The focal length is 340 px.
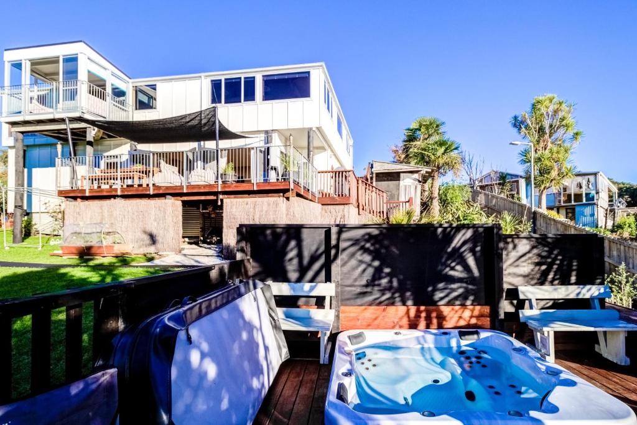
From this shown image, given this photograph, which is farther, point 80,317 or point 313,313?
point 313,313

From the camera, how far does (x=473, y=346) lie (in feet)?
13.6

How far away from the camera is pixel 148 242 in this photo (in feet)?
33.2

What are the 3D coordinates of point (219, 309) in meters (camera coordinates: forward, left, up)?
(2.45, 0.72, -0.70)

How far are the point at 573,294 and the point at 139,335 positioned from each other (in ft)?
16.2

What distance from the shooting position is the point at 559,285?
457cm

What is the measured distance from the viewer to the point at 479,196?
2103 cm

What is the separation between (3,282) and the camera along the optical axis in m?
5.77

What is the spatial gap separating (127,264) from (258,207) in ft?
11.5

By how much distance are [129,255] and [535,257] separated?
9.61 m

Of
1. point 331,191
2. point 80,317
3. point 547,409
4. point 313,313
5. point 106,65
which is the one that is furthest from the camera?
point 106,65

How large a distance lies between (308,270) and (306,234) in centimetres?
50

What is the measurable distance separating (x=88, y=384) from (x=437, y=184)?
14642 millimetres

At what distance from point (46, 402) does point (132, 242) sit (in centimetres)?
1019

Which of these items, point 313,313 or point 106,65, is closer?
point 313,313

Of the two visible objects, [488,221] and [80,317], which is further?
[488,221]

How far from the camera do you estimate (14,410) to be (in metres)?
1.07

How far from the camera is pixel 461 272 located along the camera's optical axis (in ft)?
15.3

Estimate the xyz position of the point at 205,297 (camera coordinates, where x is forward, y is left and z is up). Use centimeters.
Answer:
(243, 81, -61)

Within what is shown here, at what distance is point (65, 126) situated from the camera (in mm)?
12961

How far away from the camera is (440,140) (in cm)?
1627

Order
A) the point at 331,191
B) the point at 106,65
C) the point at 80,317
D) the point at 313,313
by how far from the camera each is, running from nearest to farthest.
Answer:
the point at 80,317
the point at 313,313
the point at 331,191
the point at 106,65

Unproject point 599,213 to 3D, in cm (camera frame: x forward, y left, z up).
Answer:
(2342, -1955, -4)
